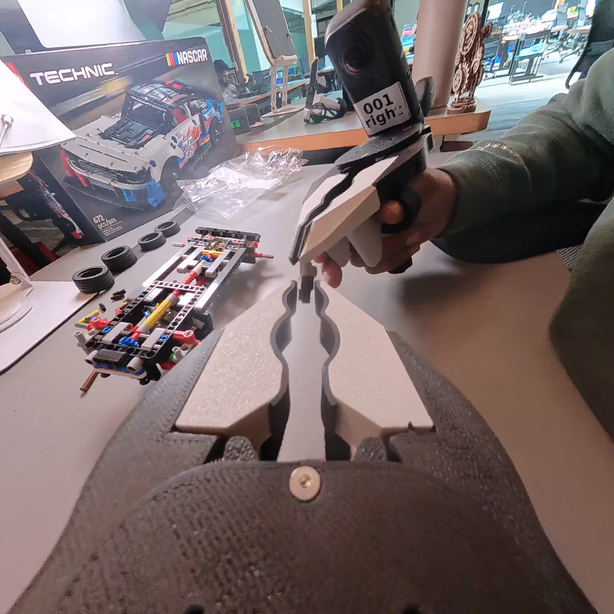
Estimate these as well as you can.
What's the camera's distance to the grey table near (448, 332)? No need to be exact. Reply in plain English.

The grey table near (448, 332) sits about 0.22 m away.

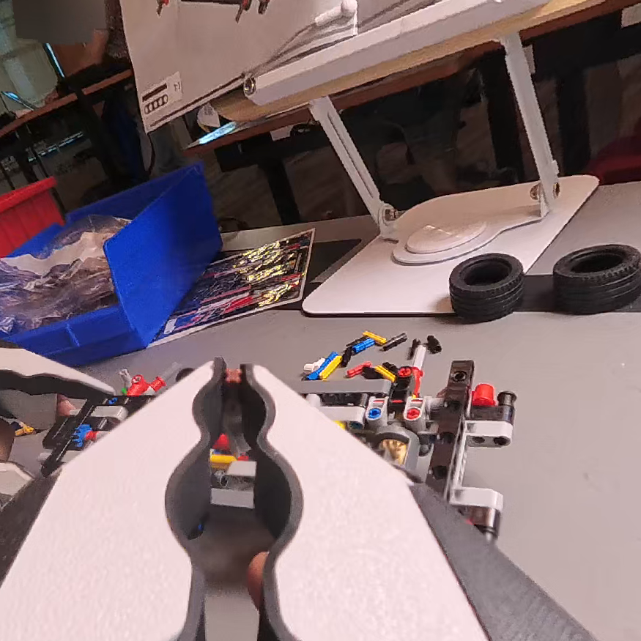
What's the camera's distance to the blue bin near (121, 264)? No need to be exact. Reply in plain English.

The blue bin near (121, 264) sits about 0.51 m away.

